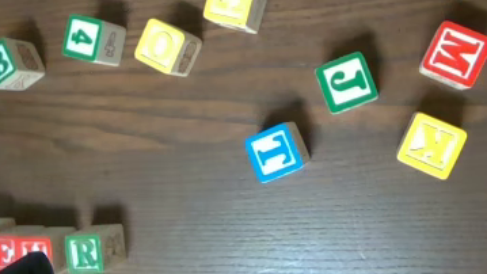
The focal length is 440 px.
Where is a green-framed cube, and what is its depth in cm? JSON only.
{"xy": [343, 76], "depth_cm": 26.4}
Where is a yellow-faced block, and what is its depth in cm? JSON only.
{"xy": [235, 7], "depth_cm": 28.1}
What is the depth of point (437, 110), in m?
0.277
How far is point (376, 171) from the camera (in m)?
0.288
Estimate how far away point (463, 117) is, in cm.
27.3
